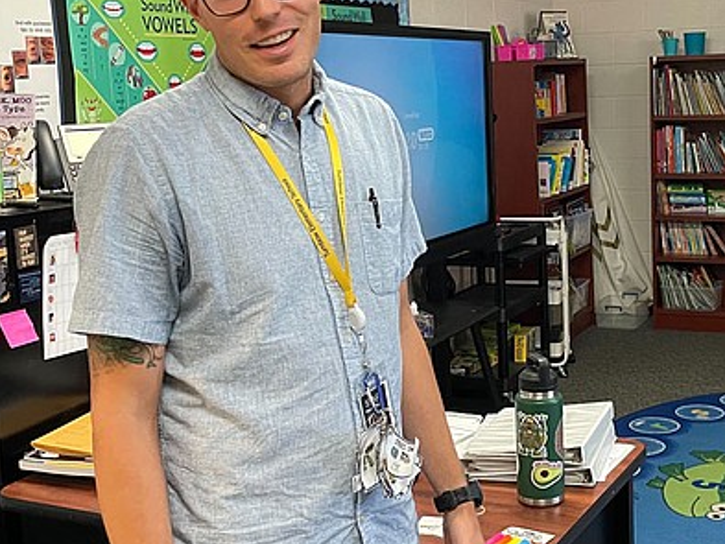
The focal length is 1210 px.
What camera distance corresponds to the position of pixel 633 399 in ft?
17.7

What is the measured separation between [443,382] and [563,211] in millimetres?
1899

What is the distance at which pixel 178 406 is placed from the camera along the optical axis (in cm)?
140

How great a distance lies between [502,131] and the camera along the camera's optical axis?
20.0ft

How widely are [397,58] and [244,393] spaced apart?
9.25 ft

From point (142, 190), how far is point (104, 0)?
8.12 ft

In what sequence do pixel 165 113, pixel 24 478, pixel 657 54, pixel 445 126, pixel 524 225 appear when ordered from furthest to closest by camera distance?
pixel 657 54 > pixel 524 225 > pixel 445 126 > pixel 24 478 > pixel 165 113

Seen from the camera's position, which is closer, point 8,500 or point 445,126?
point 8,500

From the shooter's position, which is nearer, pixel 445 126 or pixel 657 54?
pixel 445 126

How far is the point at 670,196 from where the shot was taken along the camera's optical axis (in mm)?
6705

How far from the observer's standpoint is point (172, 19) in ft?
12.9

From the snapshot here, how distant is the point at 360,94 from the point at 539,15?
5.46 meters

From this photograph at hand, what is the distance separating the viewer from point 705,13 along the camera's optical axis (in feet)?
22.3

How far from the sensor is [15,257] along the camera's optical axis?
8.41ft

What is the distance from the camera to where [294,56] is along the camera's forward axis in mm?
1438

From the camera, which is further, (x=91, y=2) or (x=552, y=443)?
(x=91, y=2)

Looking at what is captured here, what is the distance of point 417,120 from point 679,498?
1.61m

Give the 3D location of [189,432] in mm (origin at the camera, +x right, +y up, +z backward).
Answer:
(-194, -182, -1394)

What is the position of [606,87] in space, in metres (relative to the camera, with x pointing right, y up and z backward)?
(1.46, 1.11, -7.13)

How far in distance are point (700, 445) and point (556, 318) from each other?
62.3 inches

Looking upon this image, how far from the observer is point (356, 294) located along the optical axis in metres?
1.49

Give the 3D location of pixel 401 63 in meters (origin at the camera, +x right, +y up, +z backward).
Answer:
(0.13, 0.70, -4.09)

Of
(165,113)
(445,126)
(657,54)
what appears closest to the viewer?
(165,113)
